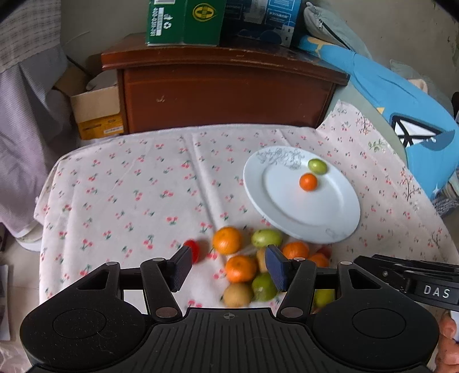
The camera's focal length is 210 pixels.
Input: With the camera at the origin and axes x right, y down, z forward, what are the coordinates of the brown kiwi in centimeters?
Output: (0.8, 9.5, 19.5)
